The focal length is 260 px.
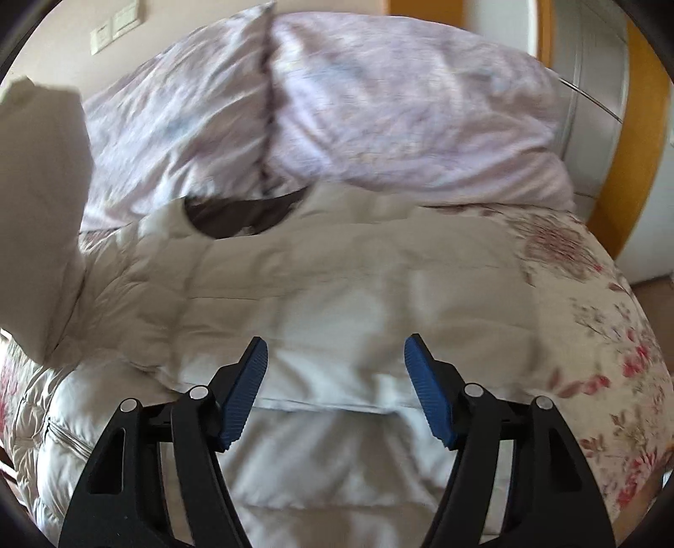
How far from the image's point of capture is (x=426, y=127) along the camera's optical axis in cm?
29.7

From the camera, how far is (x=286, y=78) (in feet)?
0.978

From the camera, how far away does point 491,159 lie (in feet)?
1.013

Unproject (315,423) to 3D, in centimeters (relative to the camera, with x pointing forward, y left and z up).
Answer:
(15.2, 1.4, -9.9)

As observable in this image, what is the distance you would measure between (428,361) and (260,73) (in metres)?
0.414

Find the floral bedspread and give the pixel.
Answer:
(598, 329)

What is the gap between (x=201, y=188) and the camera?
1.072 feet

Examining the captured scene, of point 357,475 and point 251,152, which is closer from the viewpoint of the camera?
point 357,475

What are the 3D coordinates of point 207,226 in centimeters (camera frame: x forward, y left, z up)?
(32.5, 17.8, 6.5)

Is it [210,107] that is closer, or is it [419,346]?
[419,346]

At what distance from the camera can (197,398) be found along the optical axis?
0.067 metres

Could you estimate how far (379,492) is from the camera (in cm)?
11.4

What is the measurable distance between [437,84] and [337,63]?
147mm

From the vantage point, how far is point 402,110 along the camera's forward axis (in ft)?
0.960

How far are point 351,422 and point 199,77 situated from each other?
480 mm

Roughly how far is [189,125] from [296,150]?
0.177 metres

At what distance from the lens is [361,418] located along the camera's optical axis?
15.4cm

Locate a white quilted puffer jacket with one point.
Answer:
[329, 270]

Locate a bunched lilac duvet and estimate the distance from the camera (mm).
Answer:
(379,106), 294 mm

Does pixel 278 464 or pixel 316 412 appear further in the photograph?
pixel 316 412
